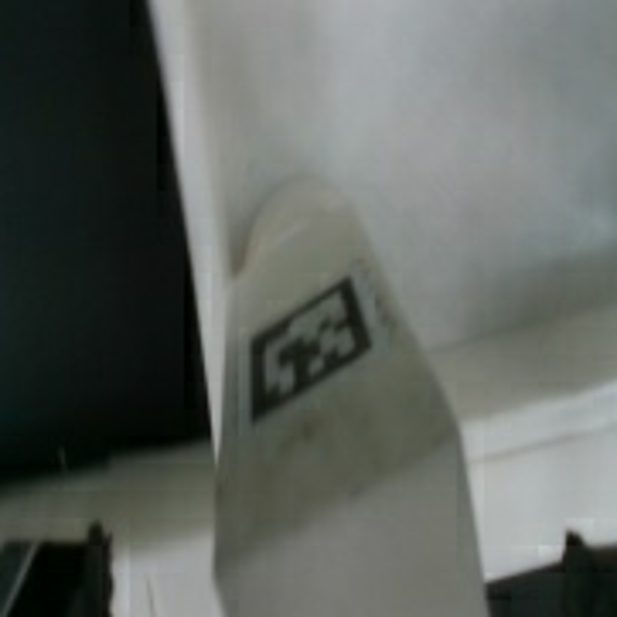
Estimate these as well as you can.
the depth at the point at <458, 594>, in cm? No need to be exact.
7

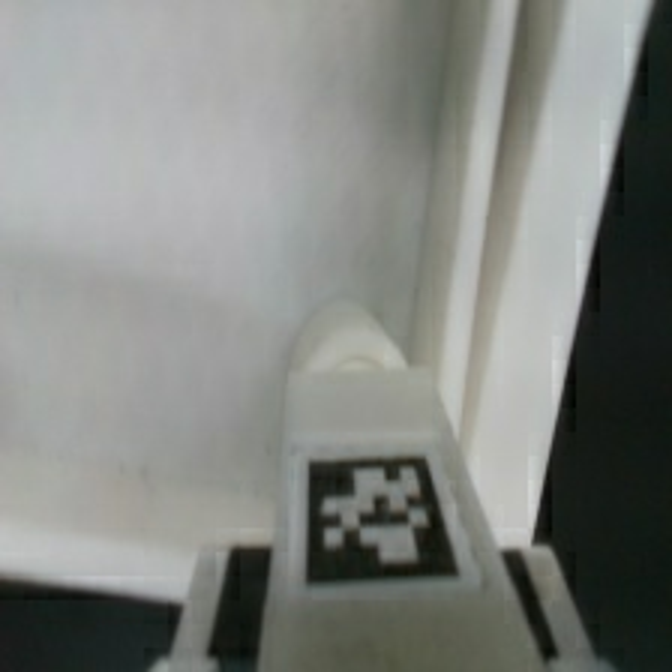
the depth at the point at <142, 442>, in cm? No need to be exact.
13

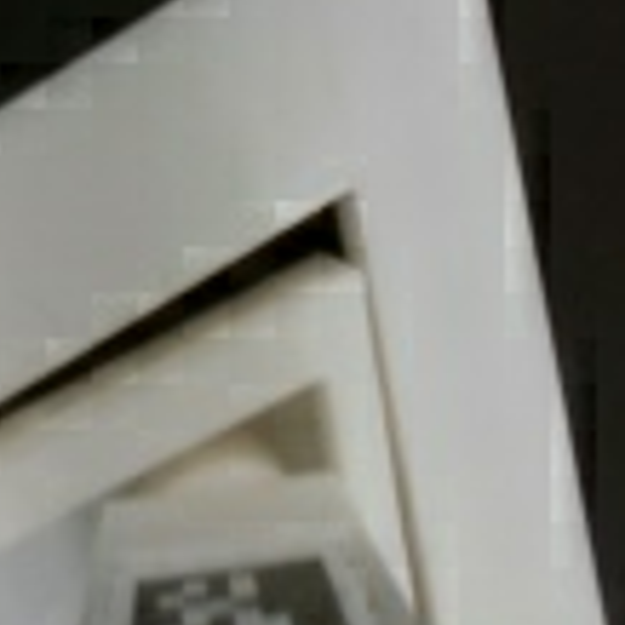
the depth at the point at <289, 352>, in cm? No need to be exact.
12

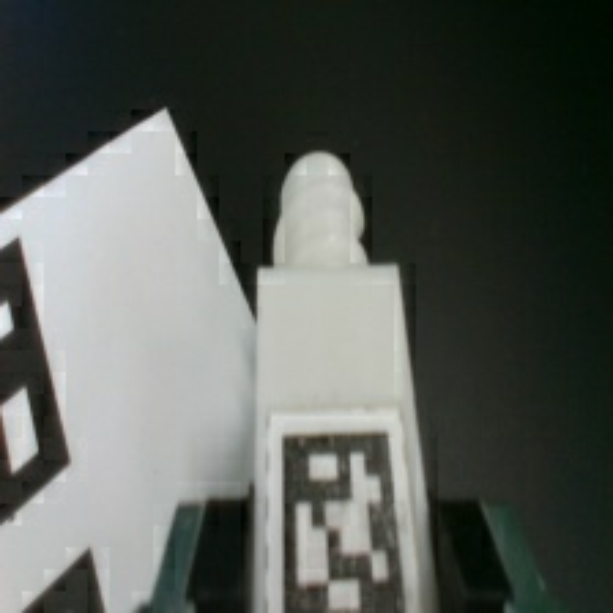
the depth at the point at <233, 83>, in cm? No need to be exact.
16

